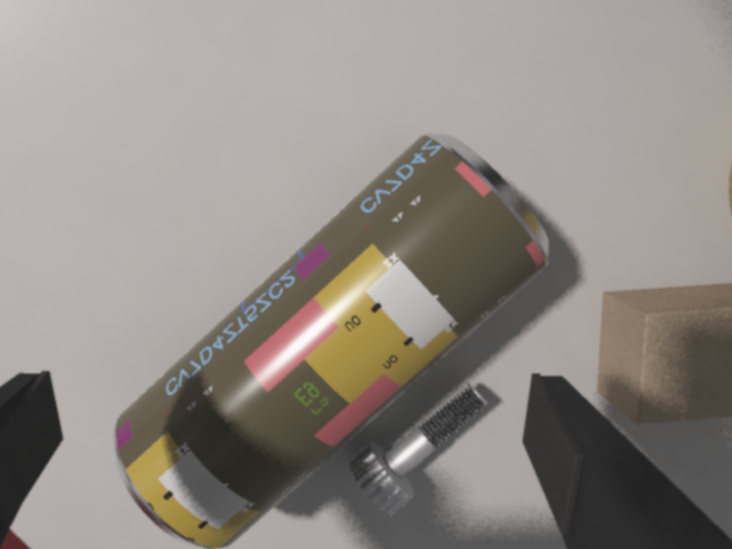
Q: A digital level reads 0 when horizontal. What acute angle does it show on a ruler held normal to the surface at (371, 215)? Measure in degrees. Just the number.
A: 30
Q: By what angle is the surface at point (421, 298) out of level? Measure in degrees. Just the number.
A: 0
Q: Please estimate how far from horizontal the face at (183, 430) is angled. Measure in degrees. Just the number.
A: 37
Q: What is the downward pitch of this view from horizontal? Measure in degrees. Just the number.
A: 74
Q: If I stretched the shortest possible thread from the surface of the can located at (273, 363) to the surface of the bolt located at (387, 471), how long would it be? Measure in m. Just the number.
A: 0.019
